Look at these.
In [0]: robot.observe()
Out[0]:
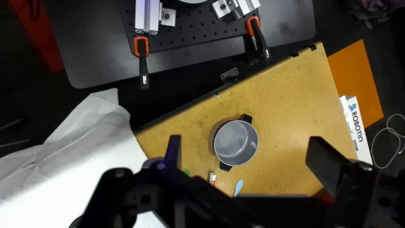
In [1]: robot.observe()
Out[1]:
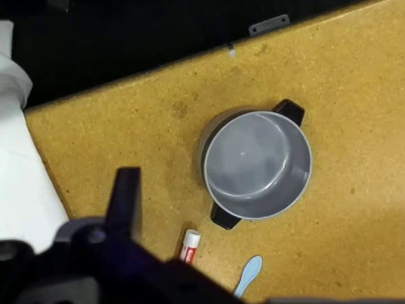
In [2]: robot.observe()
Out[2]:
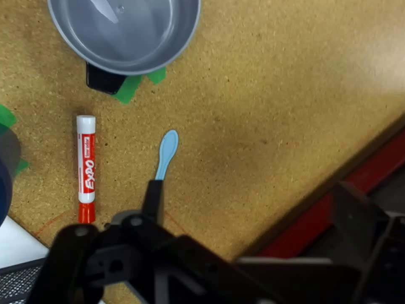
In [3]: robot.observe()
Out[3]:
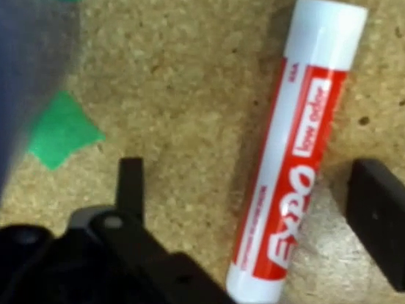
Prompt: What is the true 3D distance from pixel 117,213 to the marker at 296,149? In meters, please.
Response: About 0.053 meters, straight-line.

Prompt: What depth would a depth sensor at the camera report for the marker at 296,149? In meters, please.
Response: 0.148 meters.

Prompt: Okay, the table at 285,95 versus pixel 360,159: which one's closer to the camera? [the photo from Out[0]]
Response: Should be the table at 285,95.

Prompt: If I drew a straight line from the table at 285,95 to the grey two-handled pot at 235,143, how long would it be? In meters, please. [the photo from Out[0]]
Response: Just about 0.204 meters.

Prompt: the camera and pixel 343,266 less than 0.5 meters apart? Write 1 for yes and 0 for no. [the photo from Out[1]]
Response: 0

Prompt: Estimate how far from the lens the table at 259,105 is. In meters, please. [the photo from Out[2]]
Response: 0.379 meters from the camera.

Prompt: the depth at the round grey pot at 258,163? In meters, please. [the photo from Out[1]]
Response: Approximately 0.625 meters.

